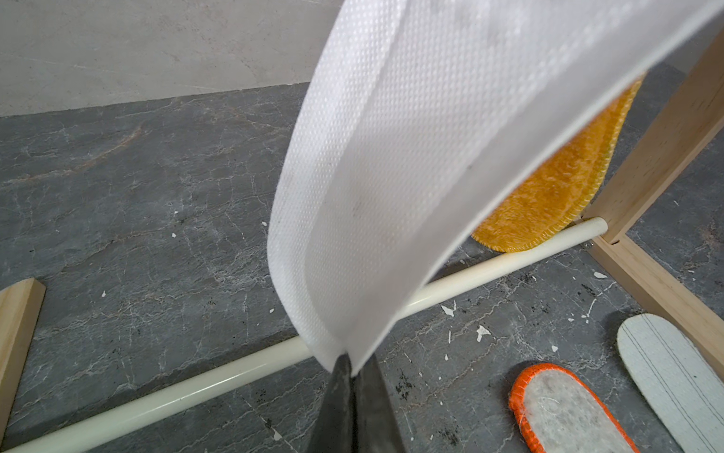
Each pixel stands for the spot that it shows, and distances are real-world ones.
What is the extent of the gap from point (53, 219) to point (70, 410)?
16.3 cm

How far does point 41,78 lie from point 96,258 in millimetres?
269

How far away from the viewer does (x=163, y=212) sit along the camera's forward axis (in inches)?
10.76

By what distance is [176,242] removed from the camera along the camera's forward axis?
25.5cm

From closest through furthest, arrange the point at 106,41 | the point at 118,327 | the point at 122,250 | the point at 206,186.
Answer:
the point at 118,327 → the point at 122,250 → the point at 206,186 → the point at 106,41

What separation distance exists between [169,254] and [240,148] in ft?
0.424

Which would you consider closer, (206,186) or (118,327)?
(118,327)

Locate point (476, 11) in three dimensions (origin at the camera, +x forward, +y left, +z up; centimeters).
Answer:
(6.1, -2.3, 4.1)

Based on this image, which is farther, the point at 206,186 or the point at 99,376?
the point at 206,186

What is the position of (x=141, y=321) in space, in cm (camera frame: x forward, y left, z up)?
(21.6, 14.9, -5.9)

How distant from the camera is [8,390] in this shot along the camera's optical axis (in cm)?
18.4

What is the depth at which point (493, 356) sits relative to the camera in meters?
0.212

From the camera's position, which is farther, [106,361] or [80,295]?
[80,295]

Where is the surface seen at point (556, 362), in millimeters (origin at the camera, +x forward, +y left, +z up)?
(211, -124, -80)

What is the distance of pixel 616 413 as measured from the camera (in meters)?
0.196

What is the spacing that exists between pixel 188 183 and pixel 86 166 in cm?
11.0

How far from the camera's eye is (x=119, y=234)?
25.7 centimetres

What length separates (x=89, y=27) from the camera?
0.328 metres

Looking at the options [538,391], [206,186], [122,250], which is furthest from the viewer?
[206,186]

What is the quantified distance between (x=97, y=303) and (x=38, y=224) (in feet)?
0.355

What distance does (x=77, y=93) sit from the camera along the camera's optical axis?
0.368 m

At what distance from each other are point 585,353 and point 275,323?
0.671ft

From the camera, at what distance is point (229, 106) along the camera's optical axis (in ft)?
1.231
